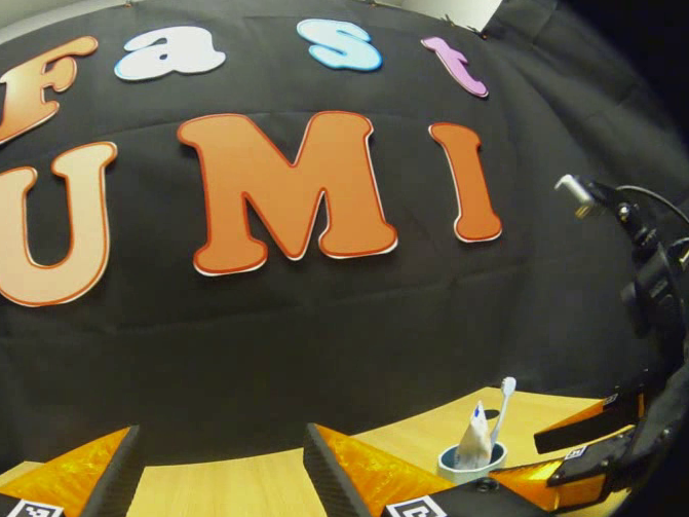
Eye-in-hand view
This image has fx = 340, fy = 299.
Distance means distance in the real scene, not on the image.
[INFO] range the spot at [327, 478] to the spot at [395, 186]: 0.616 m
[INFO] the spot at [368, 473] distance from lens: 0.096 m
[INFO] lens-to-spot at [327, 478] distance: 0.100 m
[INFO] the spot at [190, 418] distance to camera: 0.442 m
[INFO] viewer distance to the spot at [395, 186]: 0.651 m
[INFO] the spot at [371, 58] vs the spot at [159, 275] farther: the spot at [371, 58]
